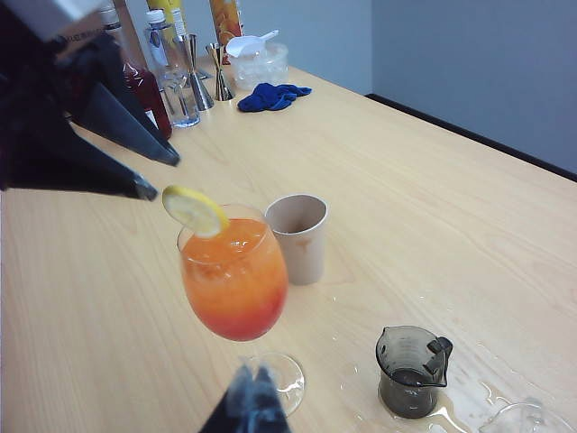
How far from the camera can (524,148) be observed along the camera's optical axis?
1831 millimetres

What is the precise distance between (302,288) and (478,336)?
0.654ft

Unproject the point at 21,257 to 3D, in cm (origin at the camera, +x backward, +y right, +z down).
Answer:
(-62.1, -41.1, 6.4)

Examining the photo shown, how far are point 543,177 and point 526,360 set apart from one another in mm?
338

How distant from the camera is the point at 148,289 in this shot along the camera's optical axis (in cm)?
53.6

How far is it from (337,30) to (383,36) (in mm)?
264

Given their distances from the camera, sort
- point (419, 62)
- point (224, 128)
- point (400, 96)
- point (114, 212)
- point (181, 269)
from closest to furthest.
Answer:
point (181, 269) < point (114, 212) < point (224, 128) < point (419, 62) < point (400, 96)

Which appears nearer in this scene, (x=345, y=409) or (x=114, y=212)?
(x=345, y=409)

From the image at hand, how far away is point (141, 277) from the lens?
21.85 inches

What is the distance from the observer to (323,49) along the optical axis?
227.2cm

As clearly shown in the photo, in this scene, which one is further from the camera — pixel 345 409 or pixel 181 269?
pixel 345 409

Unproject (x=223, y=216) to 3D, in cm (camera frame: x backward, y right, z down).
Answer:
(-30.0, -5.2, 0.1)

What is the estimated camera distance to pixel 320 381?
15.98 inches

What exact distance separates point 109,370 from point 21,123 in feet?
1.060

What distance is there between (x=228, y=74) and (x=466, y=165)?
0.740m

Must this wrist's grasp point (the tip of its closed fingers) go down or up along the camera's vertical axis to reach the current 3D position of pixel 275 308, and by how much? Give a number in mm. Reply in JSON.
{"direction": "down", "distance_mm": 31}

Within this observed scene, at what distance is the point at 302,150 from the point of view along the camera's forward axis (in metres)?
0.783

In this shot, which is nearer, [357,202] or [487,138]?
[357,202]

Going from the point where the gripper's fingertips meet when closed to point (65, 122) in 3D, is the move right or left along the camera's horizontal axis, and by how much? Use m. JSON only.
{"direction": "left", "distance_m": 0.120}

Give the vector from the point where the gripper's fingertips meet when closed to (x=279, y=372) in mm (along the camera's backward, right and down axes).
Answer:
(-322, -5, 122)

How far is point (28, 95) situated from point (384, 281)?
1.321 ft

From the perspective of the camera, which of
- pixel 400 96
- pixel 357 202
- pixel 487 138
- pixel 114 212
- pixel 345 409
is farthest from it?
pixel 400 96

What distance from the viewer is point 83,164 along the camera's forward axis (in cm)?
24.8

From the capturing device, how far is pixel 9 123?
0.682 ft

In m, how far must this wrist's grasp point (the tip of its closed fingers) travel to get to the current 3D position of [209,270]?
0.184

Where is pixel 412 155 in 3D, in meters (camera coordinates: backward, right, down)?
(-0.717, 0.207, -0.104)

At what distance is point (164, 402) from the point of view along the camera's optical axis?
408 mm
